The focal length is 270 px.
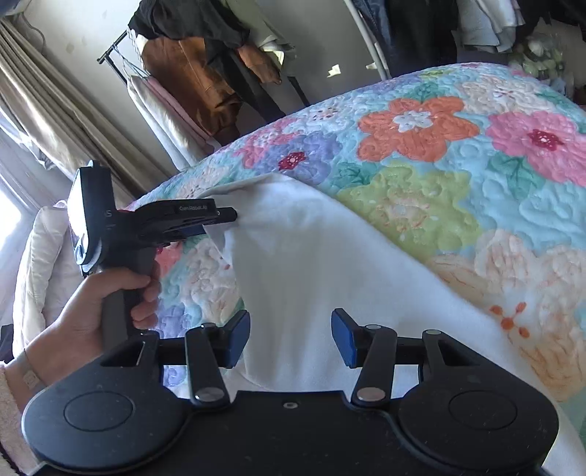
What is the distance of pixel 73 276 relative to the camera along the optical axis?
0.36 m

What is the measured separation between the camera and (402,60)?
561 millimetres

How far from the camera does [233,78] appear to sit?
681 mm

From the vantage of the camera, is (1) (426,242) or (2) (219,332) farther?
(1) (426,242)

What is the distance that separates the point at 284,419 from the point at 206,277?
27.9 centimetres

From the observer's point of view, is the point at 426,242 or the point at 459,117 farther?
the point at 459,117

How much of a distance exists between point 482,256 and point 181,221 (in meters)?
0.25

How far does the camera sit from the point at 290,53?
652 millimetres

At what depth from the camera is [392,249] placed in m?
0.20

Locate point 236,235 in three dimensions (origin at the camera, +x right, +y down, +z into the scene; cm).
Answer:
(-6.2, -2.2, 31.4)

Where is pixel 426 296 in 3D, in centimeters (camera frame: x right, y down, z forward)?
(9.0, 2.7, 16.3)

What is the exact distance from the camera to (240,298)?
0.27m

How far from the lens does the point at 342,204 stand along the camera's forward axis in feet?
0.89

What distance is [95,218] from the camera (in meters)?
0.18

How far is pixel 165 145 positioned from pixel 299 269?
2.726 feet

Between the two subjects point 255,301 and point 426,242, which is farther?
point 255,301

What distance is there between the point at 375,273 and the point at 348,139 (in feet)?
0.77

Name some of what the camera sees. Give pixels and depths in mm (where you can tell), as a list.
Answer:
- cream cushion [40, 264]
- quilt [476, 154]: 220 mm
